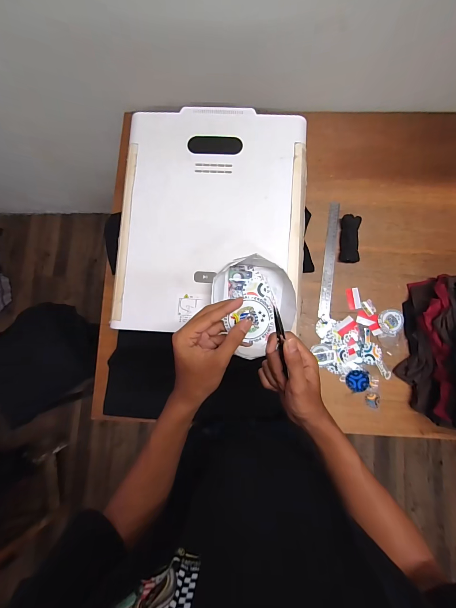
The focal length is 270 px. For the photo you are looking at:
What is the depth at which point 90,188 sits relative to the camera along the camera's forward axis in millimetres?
1705

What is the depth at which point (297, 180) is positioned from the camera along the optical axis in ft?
1.970

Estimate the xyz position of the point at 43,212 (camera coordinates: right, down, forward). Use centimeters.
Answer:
(-114.2, -56.8, 169.5)

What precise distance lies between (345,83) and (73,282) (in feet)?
5.122

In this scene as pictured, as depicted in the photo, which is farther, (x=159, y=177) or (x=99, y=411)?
(x=99, y=411)

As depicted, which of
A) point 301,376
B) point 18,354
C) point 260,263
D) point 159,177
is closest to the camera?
point 301,376

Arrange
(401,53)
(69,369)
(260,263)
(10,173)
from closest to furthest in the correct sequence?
(260,263)
(401,53)
(69,369)
(10,173)

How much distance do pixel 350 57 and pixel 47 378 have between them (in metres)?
1.427

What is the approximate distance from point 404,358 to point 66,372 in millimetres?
1166

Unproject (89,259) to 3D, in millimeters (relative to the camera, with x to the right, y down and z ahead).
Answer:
(-784, -253, 1551)

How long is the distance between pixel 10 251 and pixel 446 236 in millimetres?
2101

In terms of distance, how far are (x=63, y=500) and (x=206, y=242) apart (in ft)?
5.269

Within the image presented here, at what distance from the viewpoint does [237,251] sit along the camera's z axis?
59.2 centimetres

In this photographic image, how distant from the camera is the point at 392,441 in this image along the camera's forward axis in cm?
140.2

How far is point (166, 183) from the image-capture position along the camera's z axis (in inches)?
24.26

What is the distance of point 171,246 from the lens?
60.1cm

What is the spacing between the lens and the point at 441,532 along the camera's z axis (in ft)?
4.410

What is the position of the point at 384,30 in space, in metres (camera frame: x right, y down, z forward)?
(0.385, -0.673, 0.674)

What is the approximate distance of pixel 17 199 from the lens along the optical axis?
164.4 cm

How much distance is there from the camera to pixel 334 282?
2.409 feet

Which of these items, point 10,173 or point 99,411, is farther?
point 10,173

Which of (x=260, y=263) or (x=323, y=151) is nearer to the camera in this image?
(x=260, y=263)

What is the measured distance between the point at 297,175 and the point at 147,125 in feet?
1.196
